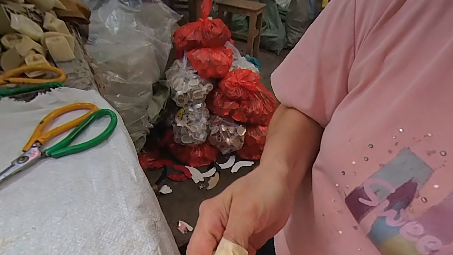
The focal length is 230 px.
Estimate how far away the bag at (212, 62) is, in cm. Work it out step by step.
Edge pixels: (187, 57), (233, 57)
Physical span ≈ 22.1 cm
Span in pixels = 233 - 187 = 46 px
Depth = focal length × physical span / span in pixels = 230 × 22.1 / 46 = 110.5 cm
